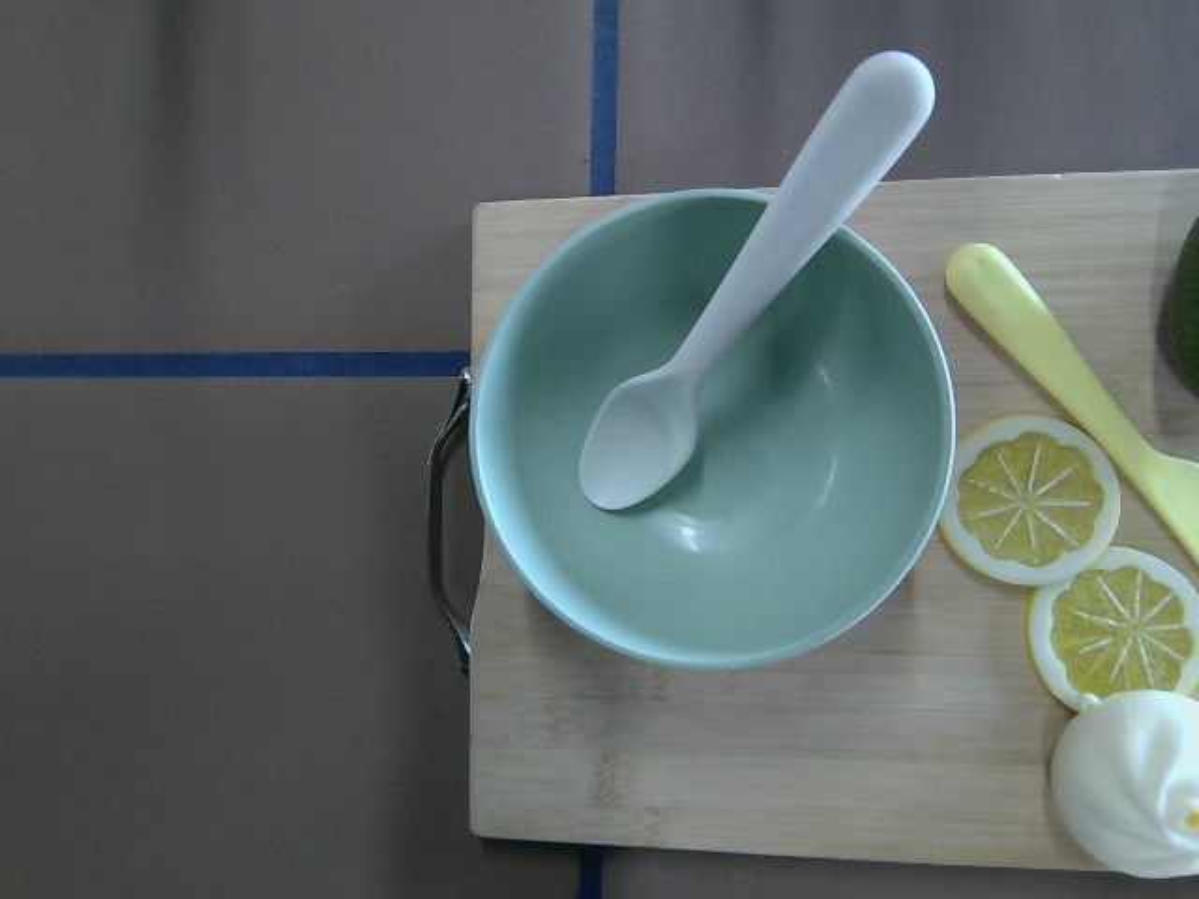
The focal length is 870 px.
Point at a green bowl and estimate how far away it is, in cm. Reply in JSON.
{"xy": [714, 429], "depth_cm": 29.7}
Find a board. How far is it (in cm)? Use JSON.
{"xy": [748, 766], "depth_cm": 31.3}
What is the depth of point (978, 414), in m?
0.307
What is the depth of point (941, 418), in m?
0.236
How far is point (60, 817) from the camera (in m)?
0.363
